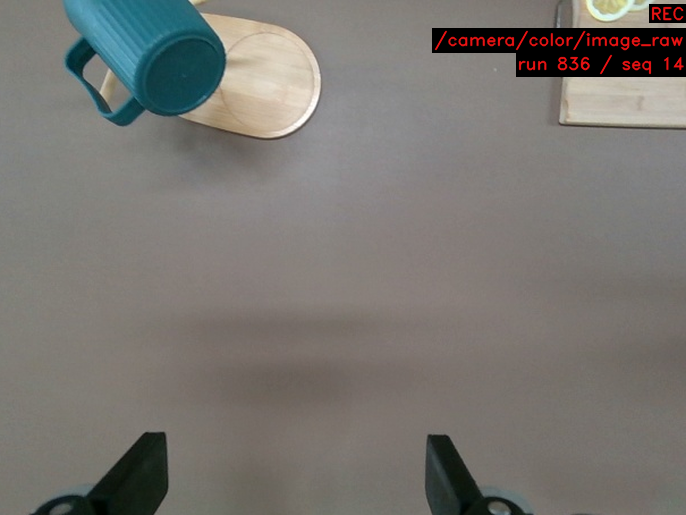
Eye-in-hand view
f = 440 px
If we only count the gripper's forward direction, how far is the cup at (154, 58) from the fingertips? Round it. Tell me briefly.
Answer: About 6 in, forward only.
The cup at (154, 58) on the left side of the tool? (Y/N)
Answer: Y
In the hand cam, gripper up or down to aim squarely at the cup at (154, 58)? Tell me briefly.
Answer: In the picture, up.
